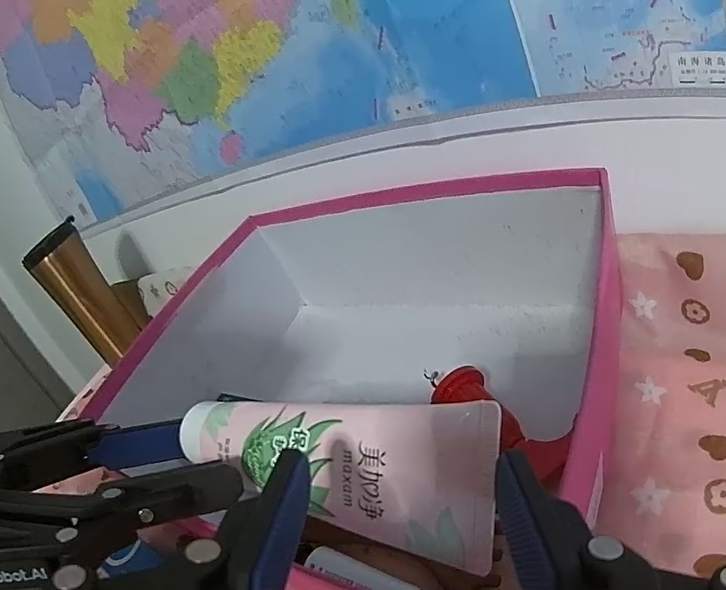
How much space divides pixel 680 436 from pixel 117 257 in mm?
743

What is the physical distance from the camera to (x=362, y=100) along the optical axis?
322 millimetres

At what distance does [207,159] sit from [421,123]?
23.1 cm

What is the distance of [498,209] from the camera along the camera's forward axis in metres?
0.286

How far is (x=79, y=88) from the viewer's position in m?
0.454

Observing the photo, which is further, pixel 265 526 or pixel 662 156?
pixel 662 156

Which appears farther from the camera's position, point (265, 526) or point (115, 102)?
point (115, 102)

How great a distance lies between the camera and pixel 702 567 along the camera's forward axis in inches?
5.57

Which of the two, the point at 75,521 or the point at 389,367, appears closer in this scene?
the point at 75,521

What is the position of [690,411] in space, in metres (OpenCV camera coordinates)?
(0.186, 0.062, 0.211)

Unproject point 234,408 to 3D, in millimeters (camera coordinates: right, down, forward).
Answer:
(-53, 45, 180)

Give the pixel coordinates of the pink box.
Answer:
(606, 322)

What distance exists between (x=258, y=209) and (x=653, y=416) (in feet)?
1.257

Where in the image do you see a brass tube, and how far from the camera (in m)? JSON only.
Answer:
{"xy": [78, 293], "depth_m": 0.493}

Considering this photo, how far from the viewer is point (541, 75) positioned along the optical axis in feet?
0.817

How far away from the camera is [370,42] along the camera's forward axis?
287 millimetres

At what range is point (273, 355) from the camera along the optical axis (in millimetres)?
411

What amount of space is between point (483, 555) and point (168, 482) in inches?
4.20

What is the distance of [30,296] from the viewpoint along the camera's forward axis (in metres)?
1.139
